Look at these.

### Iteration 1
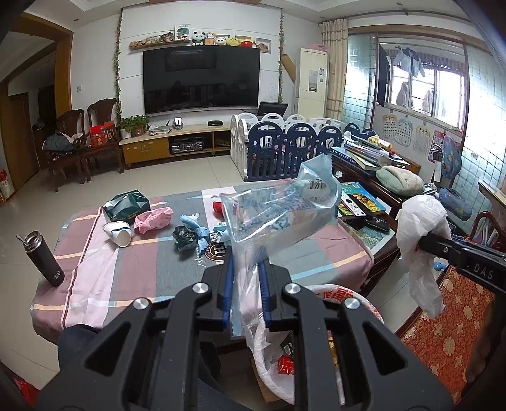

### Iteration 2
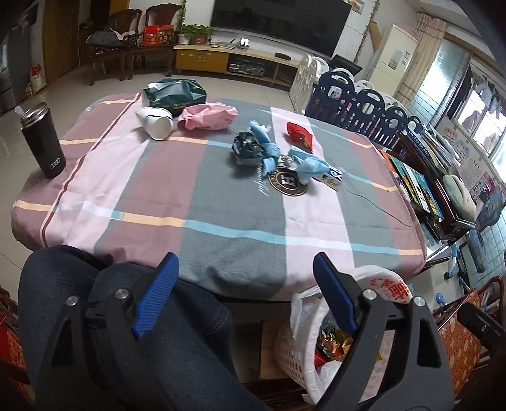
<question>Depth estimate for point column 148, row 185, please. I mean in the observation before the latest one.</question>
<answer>1.9 metres.</answer>
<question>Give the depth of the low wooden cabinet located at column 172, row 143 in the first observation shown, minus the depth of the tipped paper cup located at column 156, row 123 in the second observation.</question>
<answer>1.9 metres.</answer>
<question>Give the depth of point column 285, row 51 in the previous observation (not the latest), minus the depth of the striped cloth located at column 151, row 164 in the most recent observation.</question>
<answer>2.0 metres.</answer>
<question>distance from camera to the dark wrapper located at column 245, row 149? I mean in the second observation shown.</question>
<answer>0.3 metres.</answer>
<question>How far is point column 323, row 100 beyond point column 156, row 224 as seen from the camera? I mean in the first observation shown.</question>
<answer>1.9 metres.</answer>
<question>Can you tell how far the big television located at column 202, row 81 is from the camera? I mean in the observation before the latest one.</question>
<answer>2.3 metres.</answer>
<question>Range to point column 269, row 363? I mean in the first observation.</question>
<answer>0.3 metres.</answer>
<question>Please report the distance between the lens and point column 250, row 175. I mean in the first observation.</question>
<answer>1.9 metres.</answer>
